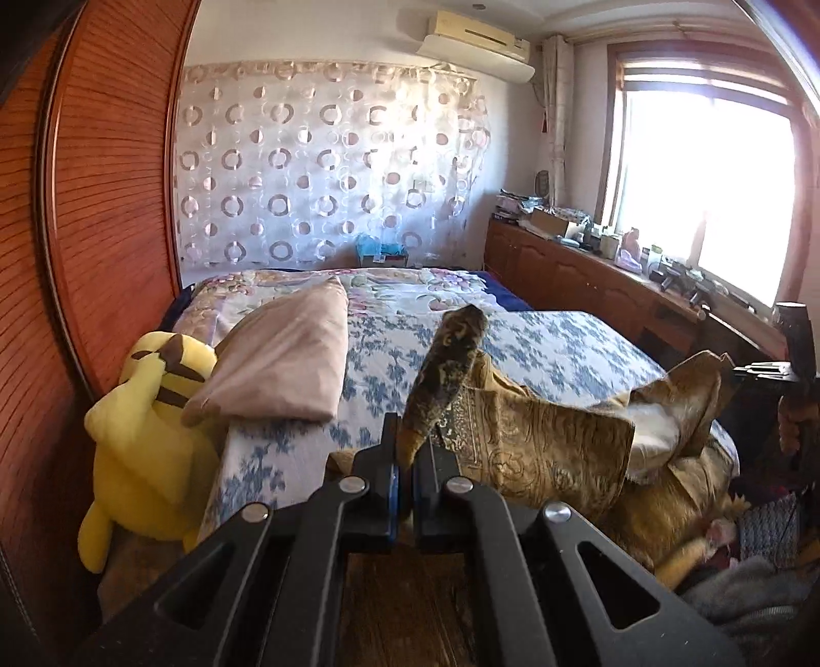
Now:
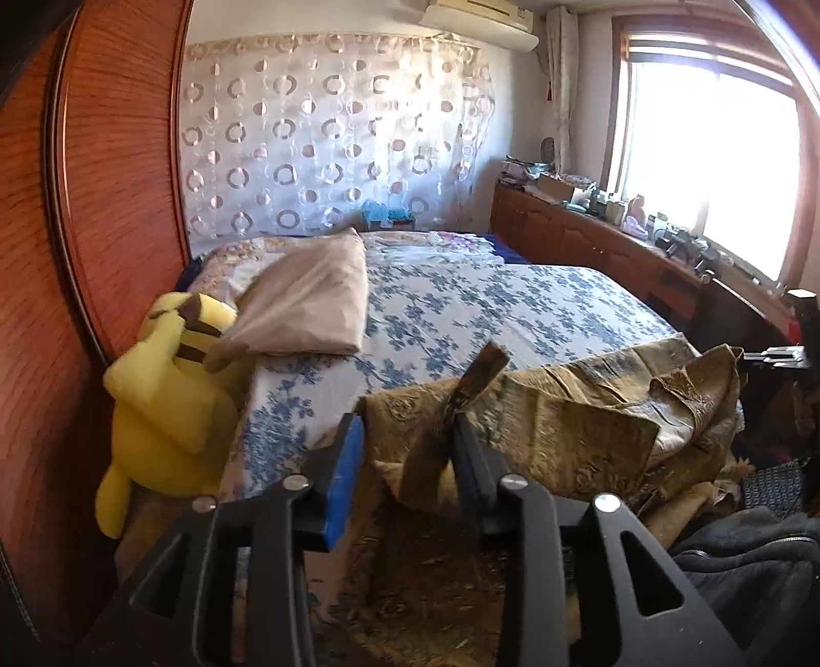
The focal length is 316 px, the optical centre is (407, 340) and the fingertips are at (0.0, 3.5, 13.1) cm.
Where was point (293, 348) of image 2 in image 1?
[267, 413]
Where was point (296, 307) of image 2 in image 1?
[271, 368]
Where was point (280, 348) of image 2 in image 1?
[252, 412]
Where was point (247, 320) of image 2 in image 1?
[222, 378]
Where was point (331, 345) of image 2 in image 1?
[305, 412]
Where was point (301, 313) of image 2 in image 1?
[275, 376]
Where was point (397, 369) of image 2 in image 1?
[373, 439]
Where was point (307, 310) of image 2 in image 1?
[281, 373]
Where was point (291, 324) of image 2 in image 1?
[265, 387]
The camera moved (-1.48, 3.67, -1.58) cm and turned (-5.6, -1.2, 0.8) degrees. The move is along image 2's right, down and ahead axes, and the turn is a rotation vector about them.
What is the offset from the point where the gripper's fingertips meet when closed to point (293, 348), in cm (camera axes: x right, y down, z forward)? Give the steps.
Same point in image 1: (267, 413)
Lens distortion: too large to triangulate
Depth ≈ 30.0 cm
Right of the camera ≈ -11.3 cm
Down from the camera ≈ 0.9 cm
Offset = (right, down, depth) − fingertips = (-11.3, 0.9, 30.0) − (0.0, 3.5, 13.1) = (-11.3, -2.6, 16.9) cm
Would the fingertips close on that exact spot? no
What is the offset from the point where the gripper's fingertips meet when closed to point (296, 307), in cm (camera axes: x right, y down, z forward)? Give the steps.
Same point in image 1: (271, 368)
Lens distortion: too large to triangulate
Depth ≈ 33.4 cm
Right of the camera ≈ -12.2 cm
Down from the camera ≈ -3.7 cm
Offset = (right, down, depth) − fingertips = (-12.2, -3.7, 33.4) − (0.0, 3.5, 13.1) = (-12.2, -7.2, 20.3) cm
Would the fingertips close on that exact spot? no
